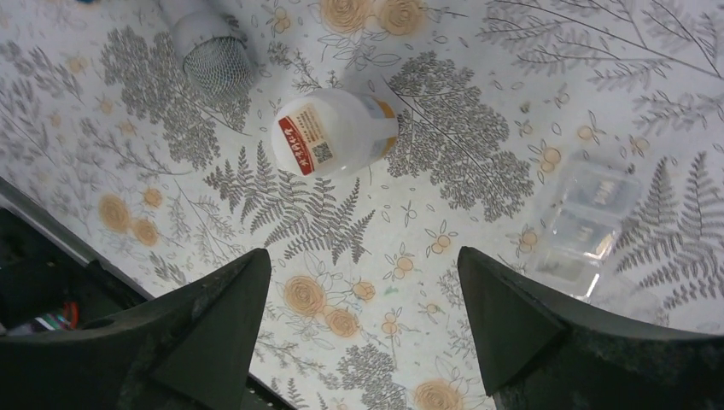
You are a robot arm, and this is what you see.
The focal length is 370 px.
Give the 3D coordinates of the pill bottle relative to the camera origin, in centimeters, with the axis convention x right, y down, z forward.
Answer:
(-1.4, -3.8, 18.0)
camera frame is x right, y down, z forward. where is the barcode, in centimeters?
Answer:
(-2.1, -2.7, 18.1)
